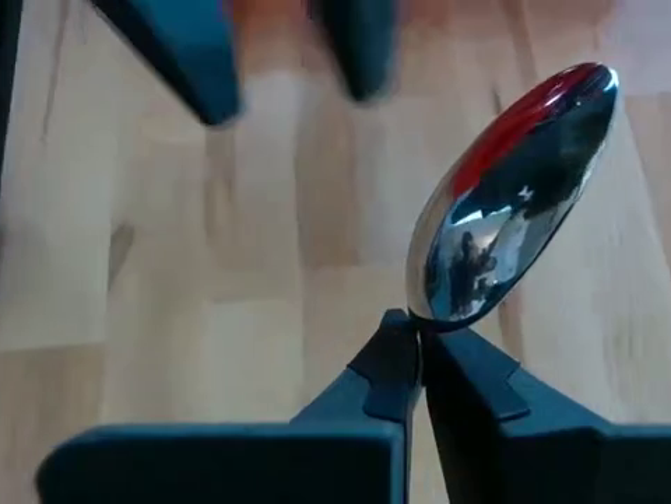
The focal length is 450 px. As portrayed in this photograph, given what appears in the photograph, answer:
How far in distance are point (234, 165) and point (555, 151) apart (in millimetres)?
181

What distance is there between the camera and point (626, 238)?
0.690 ft

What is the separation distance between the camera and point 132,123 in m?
0.240

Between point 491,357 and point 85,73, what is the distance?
0.259 metres

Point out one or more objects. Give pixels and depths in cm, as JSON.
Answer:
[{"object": "spoon", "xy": [516, 189], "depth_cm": 7.7}]

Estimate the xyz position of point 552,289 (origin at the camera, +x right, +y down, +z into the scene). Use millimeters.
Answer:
(103, 18, 206)

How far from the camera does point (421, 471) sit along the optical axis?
0.617 feet

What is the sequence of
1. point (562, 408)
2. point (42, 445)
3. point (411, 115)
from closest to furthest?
point (562, 408), point (42, 445), point (411, 115)

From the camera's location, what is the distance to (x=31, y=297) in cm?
21.7

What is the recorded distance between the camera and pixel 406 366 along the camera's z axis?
73mm

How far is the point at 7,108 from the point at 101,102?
4.6 cm

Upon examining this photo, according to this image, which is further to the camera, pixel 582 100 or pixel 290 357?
pixel 290 357

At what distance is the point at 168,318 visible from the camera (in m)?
0.211

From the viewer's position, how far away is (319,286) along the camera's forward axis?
0.695ft

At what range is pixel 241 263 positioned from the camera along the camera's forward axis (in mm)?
217

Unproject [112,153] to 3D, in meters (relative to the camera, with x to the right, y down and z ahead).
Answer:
(-0.110, -0.049, 0.236)

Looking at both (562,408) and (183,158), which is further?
(183,158)

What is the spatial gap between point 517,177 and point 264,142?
17.5 centimetres
